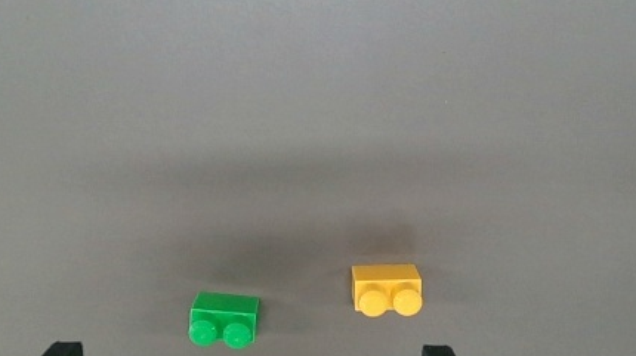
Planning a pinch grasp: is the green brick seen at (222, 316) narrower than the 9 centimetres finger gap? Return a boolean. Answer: true
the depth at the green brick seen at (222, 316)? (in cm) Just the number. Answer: 53.7
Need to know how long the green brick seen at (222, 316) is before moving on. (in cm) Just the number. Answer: 6.2
